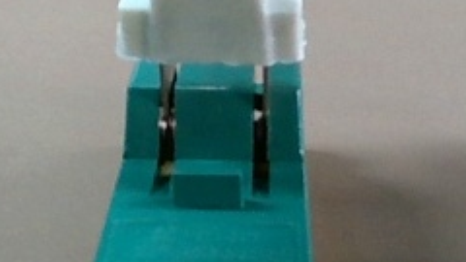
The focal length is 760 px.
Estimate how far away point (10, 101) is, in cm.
26.2
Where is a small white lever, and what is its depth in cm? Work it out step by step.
Position in the image: (208, 22)
Edge pixels: (118, 6), (305, 32)
Size in the image = sqrt((305 - 118)**2 + (32 - 6)**2) = 189 px
Real size ~ 4.3 cm
Distance from the camera = focal length * real size / size in the image = 760 * 4.3 / 189 = 17.3 cm
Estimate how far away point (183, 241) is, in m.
0.154
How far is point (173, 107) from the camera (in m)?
0.179
